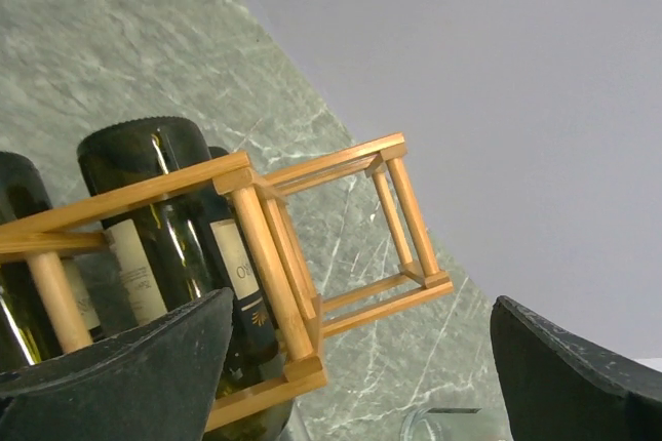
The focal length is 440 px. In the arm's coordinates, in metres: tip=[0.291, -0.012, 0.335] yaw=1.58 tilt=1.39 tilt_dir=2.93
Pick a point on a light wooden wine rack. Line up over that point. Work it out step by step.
Light wooden wine rack: at (33, 240)
Where the gripper would land: (44, 370)
Gap right in the picture ≈ -0.065 m
Gap up in the picture ≈ 0.040 m
Picture right, in the arm's axes = (cos(yaw), sin(yaw)) = (cos(1.58), sin(1.58)) = (-0.009, 1.000)
Picture up, in the arm's axes = (-sin(yaw), cos(yaw)) = (-1.000, -0.009)
Move = gap right × picture right + gap up × picture up = -0.065 × (-0.009, 1.000) + 0.040 × (-1.000, -0.009) = (-0.039, -0.065) m
New position = tip + move = (0.291, -0.012) + (-0.039, -0.065) = (0.252, -0.077) m
Length of the move = √((-0.039)² + (-0.065)²) = 0.076 m
Lined up before the move (within 0.02 m)? 0.076 ≥ 0.02, so no
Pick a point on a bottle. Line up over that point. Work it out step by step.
Bottle: at (176, 240)
Where the gripper would land: (44, 370)
Gap right in the picture ≈ -0.001 m
Gap up in the picture ≈ 0.060 m
Picture right, in the arm's axes = (cos(yaw), sin(yaw)) = (cos(1.58), sin(1.58)) = (-0.009, 1.000)
Picture up, in the arm's axes = (-sin(yaw), cos(yaw)) = (-1.000, -0.009)
Move = gap right × picture right + gap up × picture up = -0.001 × (-0.009, 1.000) + 0.060 × (-1.000, -0.009) = (-0.060, -0.002) m
New position = tip + move = (0.291, -0.012) + (-0.060, -0.002) = (0.231, -0.014) m
Length of the move = √((-0.060)² + (-0.002)²) = 0.060 m
Lined up before the move (within 0.02 m)? 0.060 ≥ 0.02, so no
